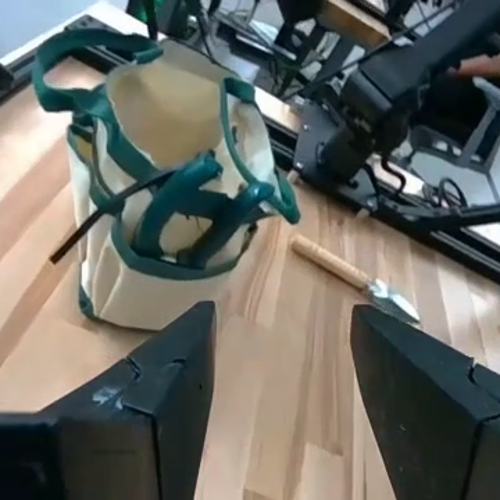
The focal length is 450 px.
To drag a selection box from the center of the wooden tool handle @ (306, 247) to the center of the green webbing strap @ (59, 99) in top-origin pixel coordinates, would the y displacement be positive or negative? negative
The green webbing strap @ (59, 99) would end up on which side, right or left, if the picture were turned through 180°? right
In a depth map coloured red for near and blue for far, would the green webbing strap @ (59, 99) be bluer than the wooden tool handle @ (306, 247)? no
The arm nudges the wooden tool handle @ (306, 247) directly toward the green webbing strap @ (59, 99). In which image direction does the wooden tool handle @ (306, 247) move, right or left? left
